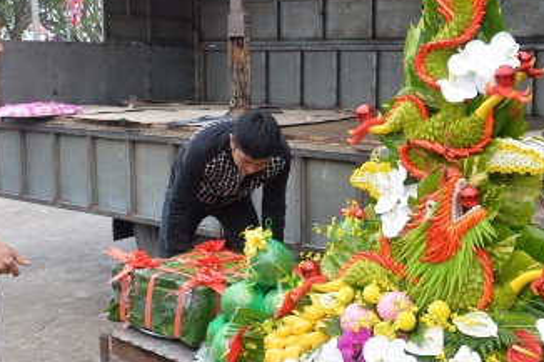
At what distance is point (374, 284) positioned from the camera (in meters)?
2.66

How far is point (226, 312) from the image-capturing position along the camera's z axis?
3157mm

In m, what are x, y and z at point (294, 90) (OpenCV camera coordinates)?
(0.27, -1.06, 9.26)

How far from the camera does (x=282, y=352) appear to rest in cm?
268

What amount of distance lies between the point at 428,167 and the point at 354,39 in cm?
629

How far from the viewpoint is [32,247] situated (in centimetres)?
825

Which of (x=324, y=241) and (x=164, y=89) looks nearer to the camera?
(x=324, y=241)

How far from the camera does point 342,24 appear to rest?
29.1 ft

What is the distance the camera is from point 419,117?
2652mm

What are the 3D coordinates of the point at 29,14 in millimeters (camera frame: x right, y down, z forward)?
(-9000, -6249, 30583)

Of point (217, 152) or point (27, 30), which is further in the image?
point (27, 30)

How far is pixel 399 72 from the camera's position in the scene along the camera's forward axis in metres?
8.39

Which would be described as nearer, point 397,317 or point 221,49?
point 397,317

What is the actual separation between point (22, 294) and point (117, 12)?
403 cm

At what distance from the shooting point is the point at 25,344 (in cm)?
533

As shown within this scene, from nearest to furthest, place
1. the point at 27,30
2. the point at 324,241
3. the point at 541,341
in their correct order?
1. the point at 541,341
2. the point at 324,241
3. the point at 27,30

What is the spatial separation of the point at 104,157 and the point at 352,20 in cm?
356

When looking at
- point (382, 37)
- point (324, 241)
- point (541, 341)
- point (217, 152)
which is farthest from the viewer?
point (382, 37)

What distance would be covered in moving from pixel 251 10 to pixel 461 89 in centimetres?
755

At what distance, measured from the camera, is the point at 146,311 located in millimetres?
3437

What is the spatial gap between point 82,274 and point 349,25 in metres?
3.97

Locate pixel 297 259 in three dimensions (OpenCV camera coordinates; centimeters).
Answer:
(18, 55, 547)

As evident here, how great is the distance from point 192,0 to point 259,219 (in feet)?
19.7
